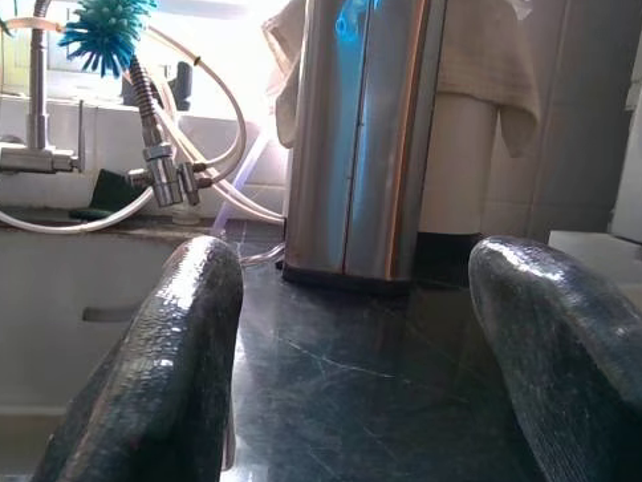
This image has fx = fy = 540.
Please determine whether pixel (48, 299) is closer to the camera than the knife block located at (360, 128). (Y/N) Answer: N
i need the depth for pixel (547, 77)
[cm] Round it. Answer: 70
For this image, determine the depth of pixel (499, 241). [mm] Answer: 100
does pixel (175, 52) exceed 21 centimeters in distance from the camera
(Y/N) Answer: Y
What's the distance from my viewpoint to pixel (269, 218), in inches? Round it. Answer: 23
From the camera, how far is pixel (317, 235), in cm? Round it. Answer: 44
